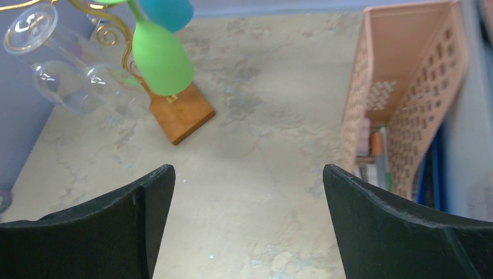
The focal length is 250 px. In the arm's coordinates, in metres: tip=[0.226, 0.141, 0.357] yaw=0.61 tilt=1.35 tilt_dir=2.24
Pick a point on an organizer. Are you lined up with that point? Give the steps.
Organizer: pixel (410, 67)
Where the gripper would land if lowered vertically: (294, 233)
Offset right in the image ≈ 0.178 m
Offset up in the image ≈ 0.182 m
Image right, in the arm's axes = (cos(yaw), sin(yaw)) = (cos(0.61), sin(0.61)) = (0.820, 0.573)
Image up, in the arm's axes = (-sin(yaw), cos(yaw)) = (-0.573, 0.820)
Move = offset right × image right + offset up × image up = 0.178 × (0.820, 0.573) + 0.182 × (-0.573, 0.820) = (0.042, 0.251) m
Target = tip + move = (0.226, 0.141) + (0.042, 0.251) = (0.268, 0.392) m
Distance to move = √(0.042² + 0.251²) = 0.254 m
Lined up (within 0.02 m)? 0.254 ≥ 0.02, so no
